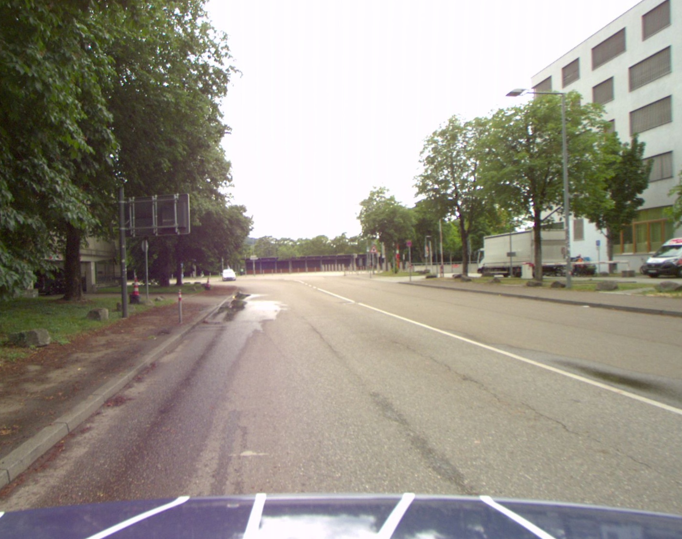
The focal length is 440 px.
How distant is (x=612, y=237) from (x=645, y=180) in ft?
14.7

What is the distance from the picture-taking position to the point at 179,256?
40.5 metres

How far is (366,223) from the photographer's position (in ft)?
162

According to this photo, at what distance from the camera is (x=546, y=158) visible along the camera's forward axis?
84.9ft

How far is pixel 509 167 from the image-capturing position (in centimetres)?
2472

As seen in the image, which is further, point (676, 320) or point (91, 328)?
point (676, 320)

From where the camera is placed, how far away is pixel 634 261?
39269mm

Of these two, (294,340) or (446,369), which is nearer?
(446,369)

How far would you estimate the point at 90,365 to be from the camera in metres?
6.95

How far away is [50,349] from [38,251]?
2048 mm

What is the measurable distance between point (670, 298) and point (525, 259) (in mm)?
19076

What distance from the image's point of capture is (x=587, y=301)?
16.3 metres

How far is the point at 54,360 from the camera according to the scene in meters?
7.26

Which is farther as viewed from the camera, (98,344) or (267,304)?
(267,304)

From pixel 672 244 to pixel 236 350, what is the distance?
103 ft

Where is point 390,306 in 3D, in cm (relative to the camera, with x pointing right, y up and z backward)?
(174, -144, -1782)

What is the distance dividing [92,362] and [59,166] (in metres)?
4.49

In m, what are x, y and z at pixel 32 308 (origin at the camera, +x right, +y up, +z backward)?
(-10.89, -1.38, -13.71)

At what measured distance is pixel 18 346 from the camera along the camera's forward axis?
7.39 metres

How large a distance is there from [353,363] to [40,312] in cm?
1158

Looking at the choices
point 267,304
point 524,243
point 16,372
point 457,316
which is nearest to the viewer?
point 16,372

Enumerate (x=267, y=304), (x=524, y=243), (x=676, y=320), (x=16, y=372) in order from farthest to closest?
1. (x=524, y=243)
2. (x=267, y=304)
3. (x=676, y=320)
4. (x=16, y=372)

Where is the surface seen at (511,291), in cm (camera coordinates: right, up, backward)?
(739, -100, -2165)
